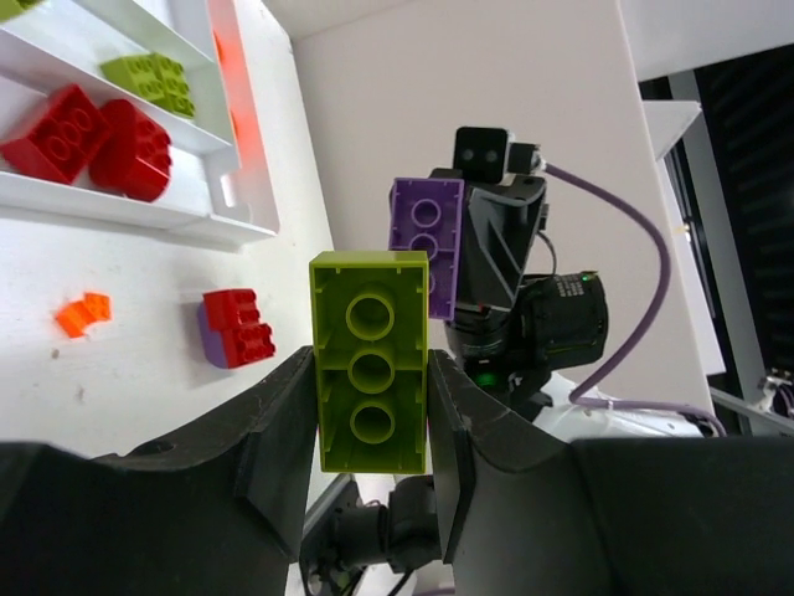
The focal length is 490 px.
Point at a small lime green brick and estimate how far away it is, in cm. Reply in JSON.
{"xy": [175, 99], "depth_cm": 38.7}
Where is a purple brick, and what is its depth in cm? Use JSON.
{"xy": [426, 204], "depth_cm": 22.6}
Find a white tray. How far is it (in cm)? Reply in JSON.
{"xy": [218, 204], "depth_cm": 45.2}
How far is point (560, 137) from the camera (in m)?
0.790
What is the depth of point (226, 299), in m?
0.384
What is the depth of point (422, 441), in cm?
13.8
